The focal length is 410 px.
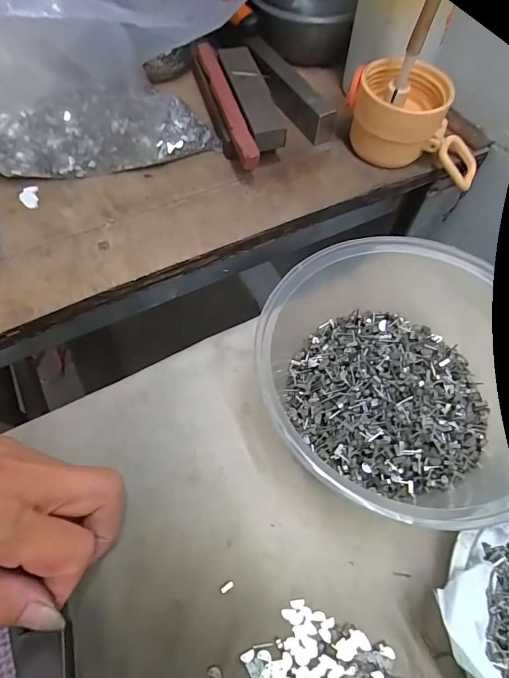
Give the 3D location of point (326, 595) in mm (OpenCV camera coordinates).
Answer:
(35, 124, 197)

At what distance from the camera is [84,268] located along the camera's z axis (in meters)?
0.26

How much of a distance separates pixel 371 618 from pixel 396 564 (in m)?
0.03

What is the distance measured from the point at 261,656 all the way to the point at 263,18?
1.390 ft

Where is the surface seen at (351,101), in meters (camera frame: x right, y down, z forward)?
(0.069, -0.169, 0.291)

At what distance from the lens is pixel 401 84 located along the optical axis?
0.921 ft

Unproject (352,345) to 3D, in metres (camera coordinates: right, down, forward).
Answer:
(0.056, 0.004, 0.231)

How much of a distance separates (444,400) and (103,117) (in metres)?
0.30

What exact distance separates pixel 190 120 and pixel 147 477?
24.7 cm

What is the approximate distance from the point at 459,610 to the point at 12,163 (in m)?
0.36

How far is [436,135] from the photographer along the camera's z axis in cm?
28.4

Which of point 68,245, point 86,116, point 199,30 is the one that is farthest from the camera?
point 86,116

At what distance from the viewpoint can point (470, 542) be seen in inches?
7.79

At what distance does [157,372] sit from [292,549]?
0.13 metres

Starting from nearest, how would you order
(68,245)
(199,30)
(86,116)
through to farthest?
(199,30) → (68,245) → (86,116)

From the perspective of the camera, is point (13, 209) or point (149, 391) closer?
point (149, 391)

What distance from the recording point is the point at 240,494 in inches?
8.62

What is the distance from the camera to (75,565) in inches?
6.59

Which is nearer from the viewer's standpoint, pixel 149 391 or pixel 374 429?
pixel 374 429

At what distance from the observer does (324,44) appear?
341mm

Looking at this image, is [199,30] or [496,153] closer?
[199,30]

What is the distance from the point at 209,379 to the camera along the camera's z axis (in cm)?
25.4

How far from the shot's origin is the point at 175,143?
296 mm
